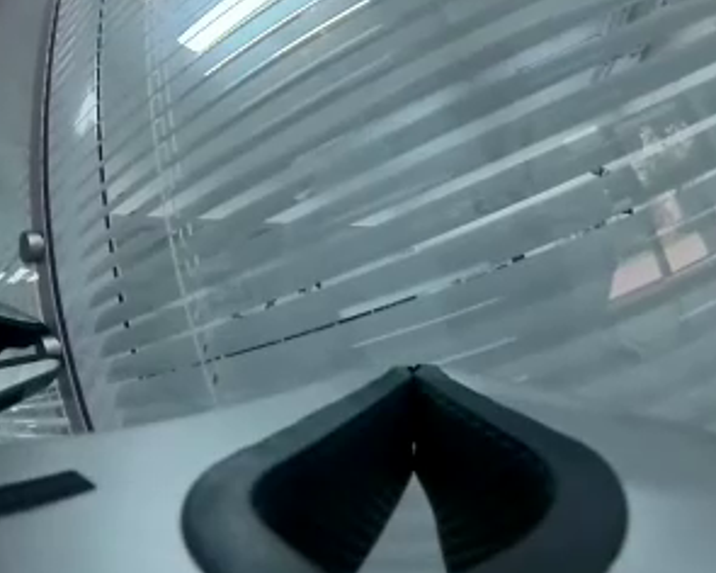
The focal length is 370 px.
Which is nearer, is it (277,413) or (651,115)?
(651,115)

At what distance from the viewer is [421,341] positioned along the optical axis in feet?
0.614

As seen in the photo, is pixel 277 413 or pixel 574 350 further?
pixel 277 413

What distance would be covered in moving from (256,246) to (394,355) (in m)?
0.106

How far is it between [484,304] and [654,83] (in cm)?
13.6

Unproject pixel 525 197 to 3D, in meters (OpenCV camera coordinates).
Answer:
(0.078, -0.039, 0.155)

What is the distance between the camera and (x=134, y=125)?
10.80 inches

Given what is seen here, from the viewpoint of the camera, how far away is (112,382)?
1.037 ft

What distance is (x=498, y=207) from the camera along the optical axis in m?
0.162

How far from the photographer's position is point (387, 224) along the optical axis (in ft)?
0.614

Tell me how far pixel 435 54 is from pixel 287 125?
98 mm

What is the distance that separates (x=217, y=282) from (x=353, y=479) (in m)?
0.185

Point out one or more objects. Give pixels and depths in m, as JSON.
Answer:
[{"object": "blinds", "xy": [603, 61], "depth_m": 0.127}]

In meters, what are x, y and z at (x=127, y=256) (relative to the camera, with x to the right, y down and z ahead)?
(-0.193, -0.018, 0.290)

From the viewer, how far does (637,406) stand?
14.5 cm

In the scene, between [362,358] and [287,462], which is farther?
[362,358]

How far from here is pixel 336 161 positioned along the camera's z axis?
195 millimetres

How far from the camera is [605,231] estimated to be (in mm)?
142
